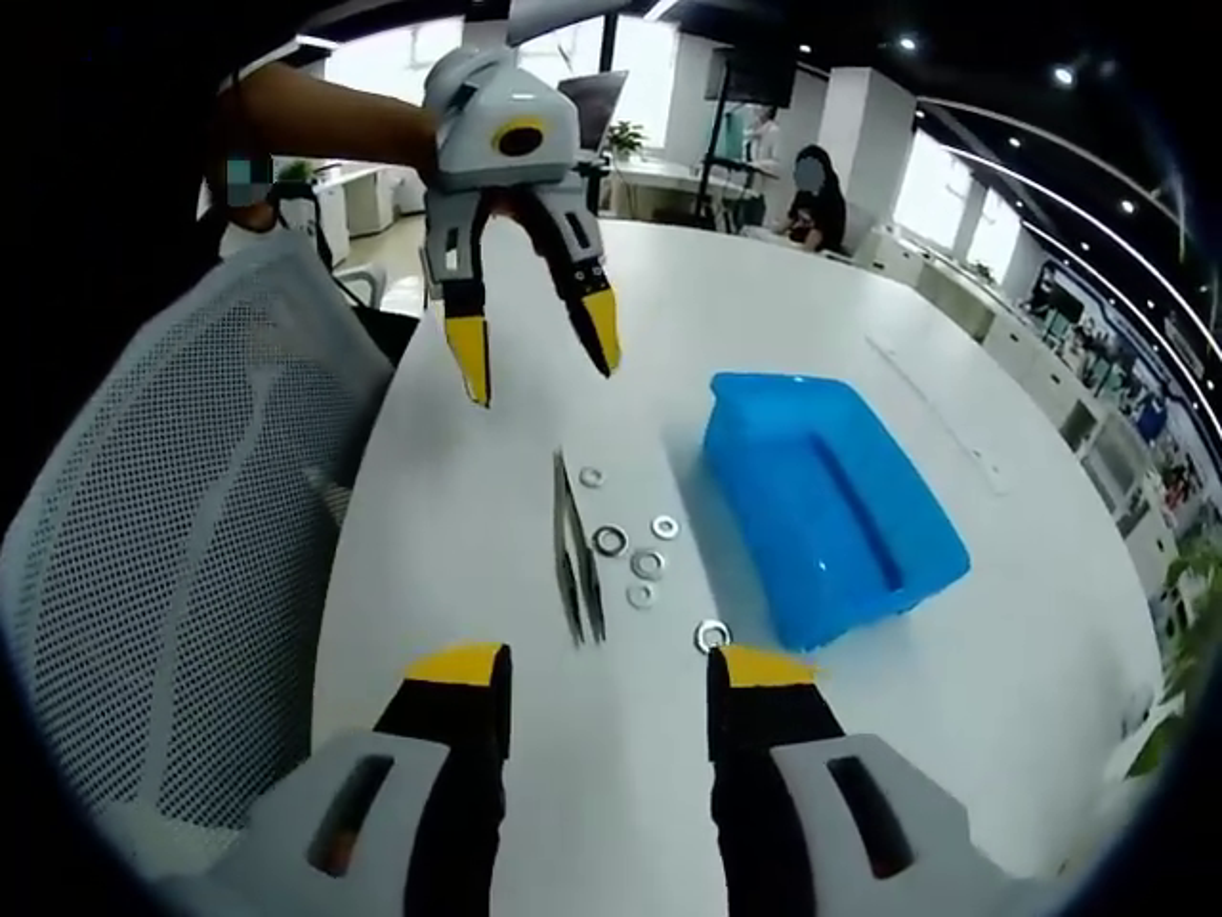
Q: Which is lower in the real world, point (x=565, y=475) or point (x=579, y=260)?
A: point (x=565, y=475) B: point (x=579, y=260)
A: A
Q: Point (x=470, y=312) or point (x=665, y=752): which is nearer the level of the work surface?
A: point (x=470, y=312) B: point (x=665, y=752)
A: B
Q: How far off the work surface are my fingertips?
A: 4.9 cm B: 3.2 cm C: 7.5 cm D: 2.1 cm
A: A
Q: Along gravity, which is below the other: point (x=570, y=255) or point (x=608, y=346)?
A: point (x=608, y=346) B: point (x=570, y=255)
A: A
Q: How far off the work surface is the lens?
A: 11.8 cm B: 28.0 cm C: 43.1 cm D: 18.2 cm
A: D
